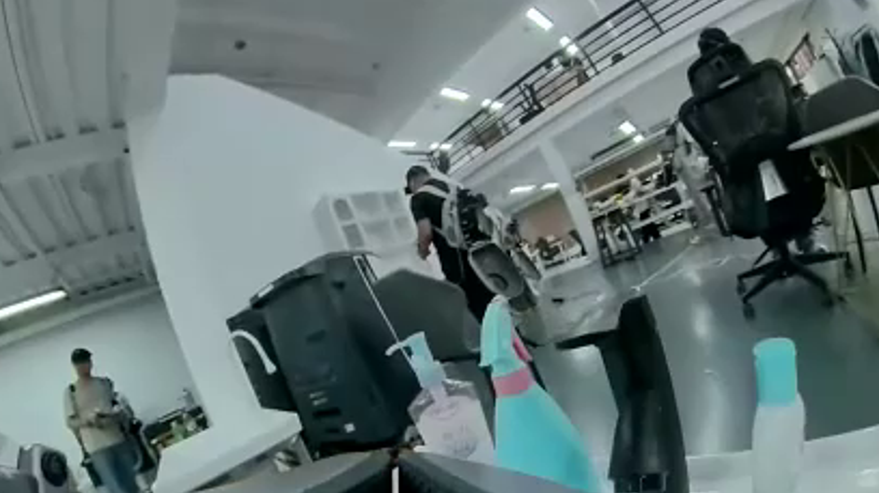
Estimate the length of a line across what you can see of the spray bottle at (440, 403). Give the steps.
True size ≈ 7.2 cm
Endpoints: (410, 415), (475, 390)
Size in pixels = √((475 − 410)² + (415 − 390)²) = 70 px
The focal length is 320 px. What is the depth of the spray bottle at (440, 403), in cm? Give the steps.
Distance from the camera = focal length × true size / size in pixels = 320 × 7.2 / 70 = 32.9 cm
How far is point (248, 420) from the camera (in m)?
1.189
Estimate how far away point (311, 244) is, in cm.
290.3
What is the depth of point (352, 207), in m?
3.144
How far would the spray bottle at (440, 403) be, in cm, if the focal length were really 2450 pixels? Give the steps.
Distance from the camera = focal length × true size / size in pixels = 2450 × 7.2 / 70 = 252.0 cm
